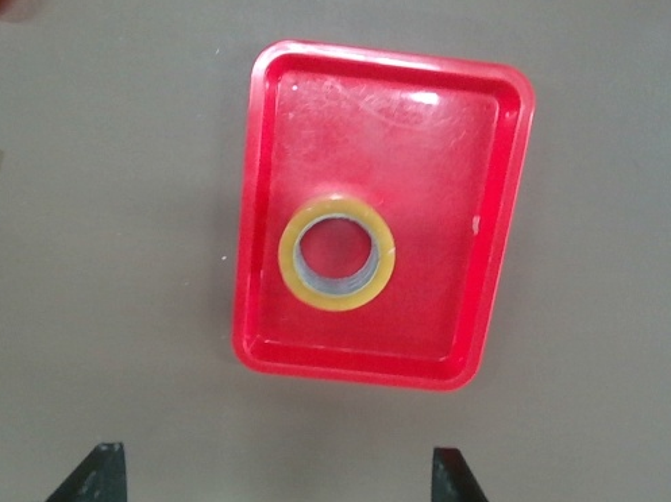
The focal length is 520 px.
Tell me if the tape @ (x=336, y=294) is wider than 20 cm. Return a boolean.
False
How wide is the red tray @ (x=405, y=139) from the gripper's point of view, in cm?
26.4 cm
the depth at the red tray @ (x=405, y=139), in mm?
519 mm
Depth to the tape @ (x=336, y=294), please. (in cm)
51.5 cm
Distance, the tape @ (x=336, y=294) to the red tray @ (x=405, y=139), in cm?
16.8 cm
